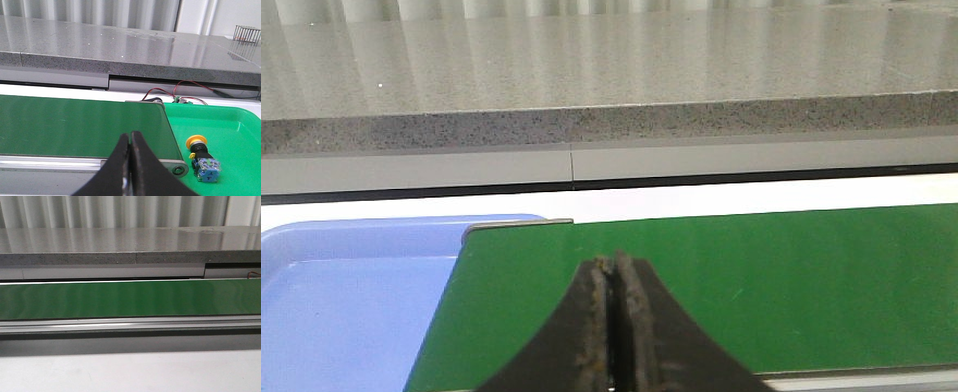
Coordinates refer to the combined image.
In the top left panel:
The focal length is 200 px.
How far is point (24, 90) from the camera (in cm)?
53.3
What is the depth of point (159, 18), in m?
1.075
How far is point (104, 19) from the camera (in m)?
1.051
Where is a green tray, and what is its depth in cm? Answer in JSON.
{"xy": [237, 122], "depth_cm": 48.0}
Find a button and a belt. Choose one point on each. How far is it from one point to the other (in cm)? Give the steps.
Button: pixel (201, 157), depth ≈ 32.4 cm
Belt: pixel (81, 122), depth ≈ 31.7 cm
Offset across the image ≈ 19.9 cm
Depth offset = 32.4 - 31.7 = 0.7 cm
Total distance = √(offset across the image² + depth offset²) = √(19.9² + 0.7²) = 19.9 cm
